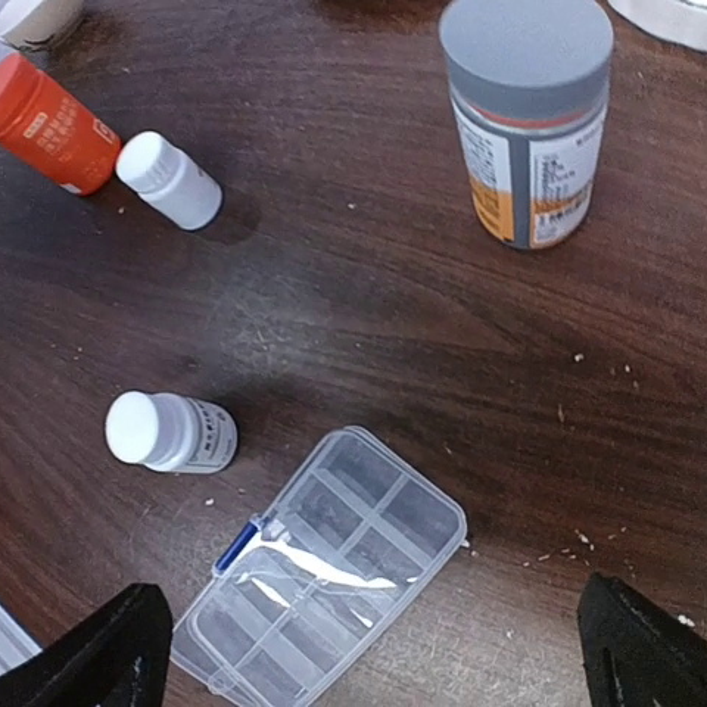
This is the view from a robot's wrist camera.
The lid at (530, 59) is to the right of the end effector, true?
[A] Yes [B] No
A
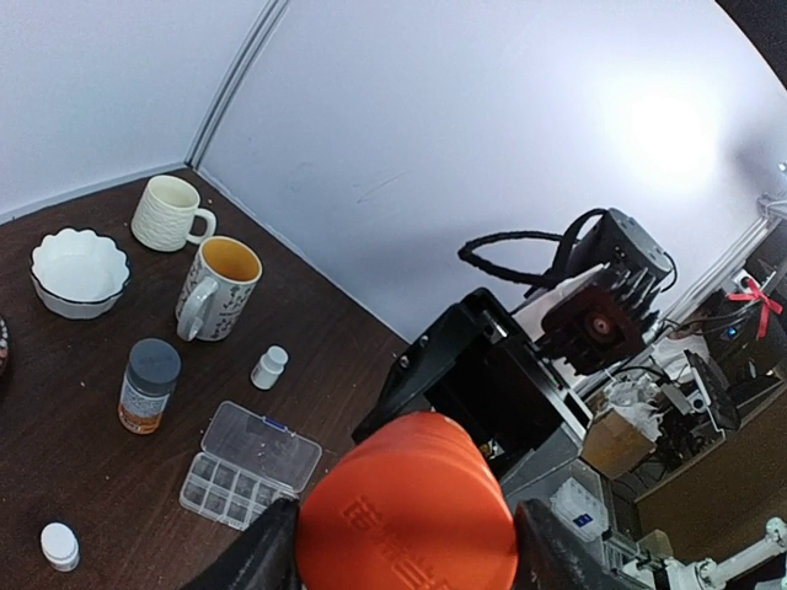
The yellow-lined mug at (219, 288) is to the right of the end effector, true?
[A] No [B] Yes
A
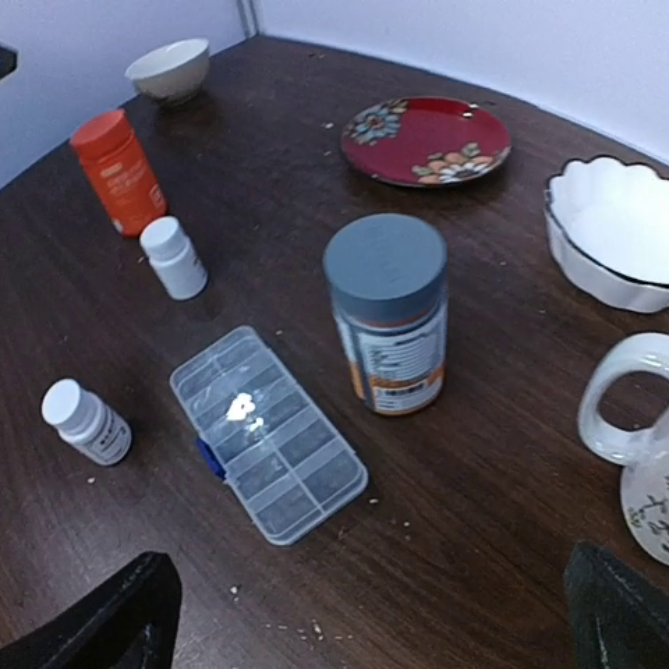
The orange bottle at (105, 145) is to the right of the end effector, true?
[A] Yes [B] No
B
